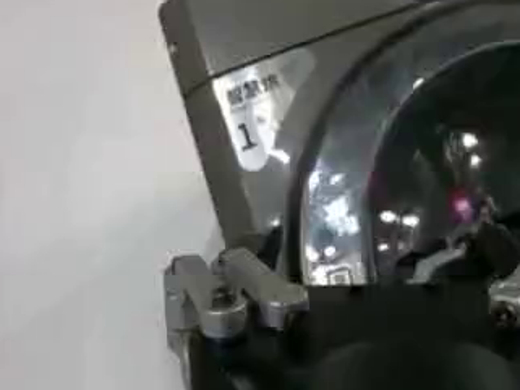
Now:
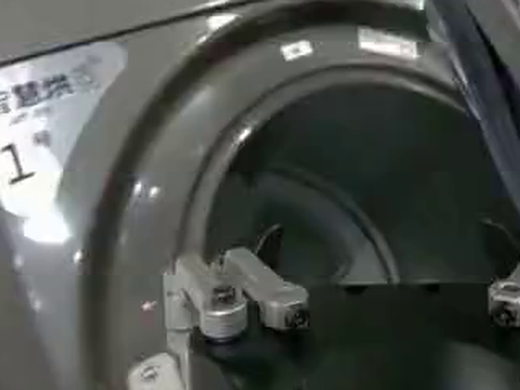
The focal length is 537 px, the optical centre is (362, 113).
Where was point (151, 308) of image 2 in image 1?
[330, 240]
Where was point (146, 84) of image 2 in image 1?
[329, 79]
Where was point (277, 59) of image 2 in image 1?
[431, 53]
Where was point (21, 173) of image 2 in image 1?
[249, 143]
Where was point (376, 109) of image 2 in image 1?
[518, 93]
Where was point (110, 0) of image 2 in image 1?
[306, 15]
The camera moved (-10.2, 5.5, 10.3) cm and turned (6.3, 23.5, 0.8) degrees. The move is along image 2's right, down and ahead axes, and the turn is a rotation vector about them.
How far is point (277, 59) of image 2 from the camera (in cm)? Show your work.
In image 1: (431, 53)
Lens distortion: small
Corrected for the turn = (431, 53) rotated by (-6.3, -23.5, -0.8) degrees = (206, 113)
Shift in x = 206 - 277 = -71 px
Pixels from centre = 206 - 362 = -156 px
Depth = (focal length * move right - pixels from centre * move ahead) / shift = (537 * (-10.2) - (-156) * 10.3) / (-71) = (-5477.4 - (-1606.8)) / (-71) = -3870.6 / (-71) = 54.5 cm
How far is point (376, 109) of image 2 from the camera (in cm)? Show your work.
In image 1: (518, 93)
Lens distortion: small
Corrected for the turn = (518, 93) rotated by (-6.3, -23.5, -0.8) degrees = (293, 152)
Shift in x = 293 - 376 = -83 px
Pixels from centre = 293 - 362 = -69 px
Depth = (focal length * move right - pixels from centre * move ahead) / shift = (537 * (-10.2) - (-69) * 10.3) / (-83) = (-5477.4 - (-710.7)) / (-83) = -4766.7 / (-83) = 57.4 cm
